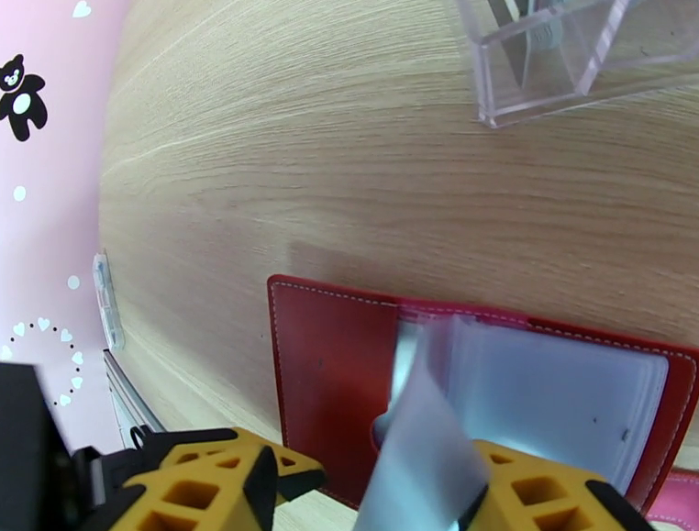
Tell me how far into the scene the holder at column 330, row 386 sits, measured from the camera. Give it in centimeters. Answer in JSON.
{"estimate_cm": 15.2}

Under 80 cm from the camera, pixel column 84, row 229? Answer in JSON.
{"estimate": true}

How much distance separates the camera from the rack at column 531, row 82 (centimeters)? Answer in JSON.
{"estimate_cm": 9.3}

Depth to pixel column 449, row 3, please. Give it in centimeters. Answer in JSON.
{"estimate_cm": 10.5}

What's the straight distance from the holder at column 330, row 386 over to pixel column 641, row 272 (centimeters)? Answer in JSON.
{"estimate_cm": 12.1}

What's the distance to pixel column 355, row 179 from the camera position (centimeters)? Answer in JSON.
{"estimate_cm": 14.2}

